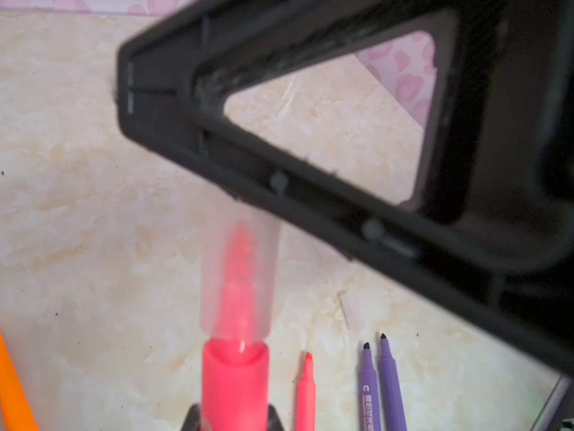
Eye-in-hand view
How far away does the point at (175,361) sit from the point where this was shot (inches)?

9.7

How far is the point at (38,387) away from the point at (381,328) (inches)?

12.8

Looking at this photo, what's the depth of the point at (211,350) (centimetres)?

6.4

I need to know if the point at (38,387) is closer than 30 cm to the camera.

Yes.

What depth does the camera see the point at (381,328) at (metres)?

0.367

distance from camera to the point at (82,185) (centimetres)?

29.4

